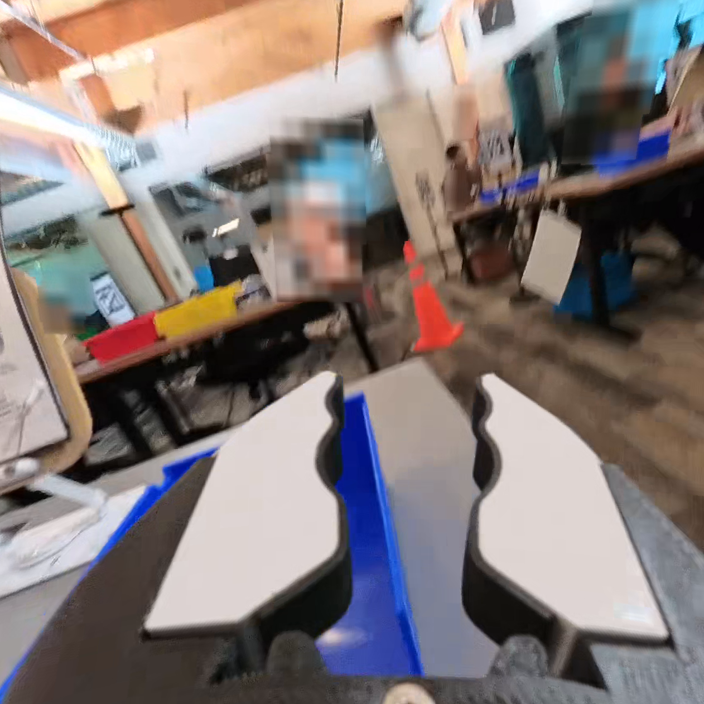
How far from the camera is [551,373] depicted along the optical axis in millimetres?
2089

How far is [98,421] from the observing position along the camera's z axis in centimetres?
256.2

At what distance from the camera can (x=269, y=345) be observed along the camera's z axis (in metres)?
2.442

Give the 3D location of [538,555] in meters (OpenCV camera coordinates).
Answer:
(0.031, 0.034, 0.067)

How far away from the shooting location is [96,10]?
4.990 metres

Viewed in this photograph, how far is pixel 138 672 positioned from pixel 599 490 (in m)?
0.080

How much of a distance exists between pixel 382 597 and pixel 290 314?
1742mm

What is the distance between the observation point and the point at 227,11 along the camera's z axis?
502.4 cm

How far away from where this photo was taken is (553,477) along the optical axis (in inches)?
3.29

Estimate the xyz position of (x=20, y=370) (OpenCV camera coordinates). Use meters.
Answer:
(-0.349, 0.026, 0.537)

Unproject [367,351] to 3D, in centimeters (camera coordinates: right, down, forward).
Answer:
(9.4, 1.3, 224.9)

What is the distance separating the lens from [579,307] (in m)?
2.557

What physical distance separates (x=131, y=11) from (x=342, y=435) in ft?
19.511

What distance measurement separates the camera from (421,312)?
3.150 metres

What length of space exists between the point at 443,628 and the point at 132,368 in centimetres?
200.9

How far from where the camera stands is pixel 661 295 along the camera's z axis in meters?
2.461
